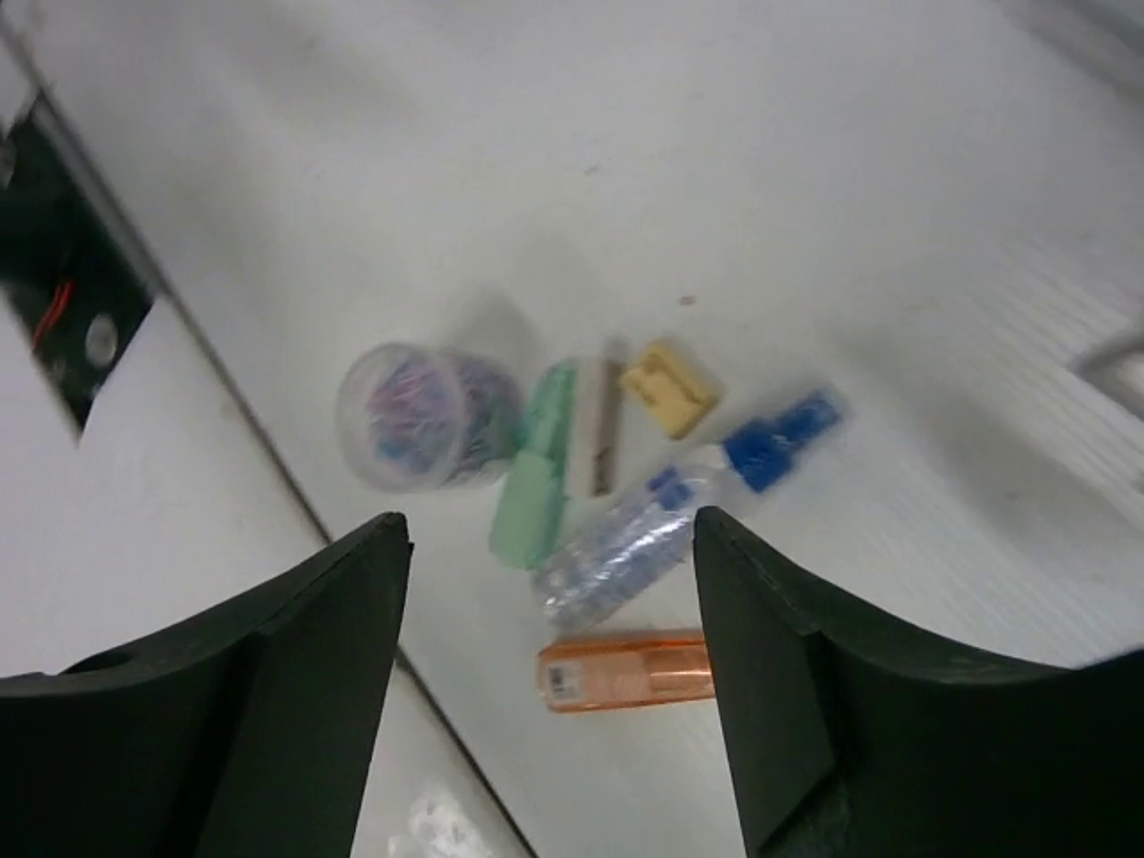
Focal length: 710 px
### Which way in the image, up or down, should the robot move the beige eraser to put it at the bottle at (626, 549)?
Down.

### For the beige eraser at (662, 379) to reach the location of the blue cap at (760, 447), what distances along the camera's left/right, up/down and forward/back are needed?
Right by 0.030 metres, down by 0.025 metres, back by 0.027 metres.

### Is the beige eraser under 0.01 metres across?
No.

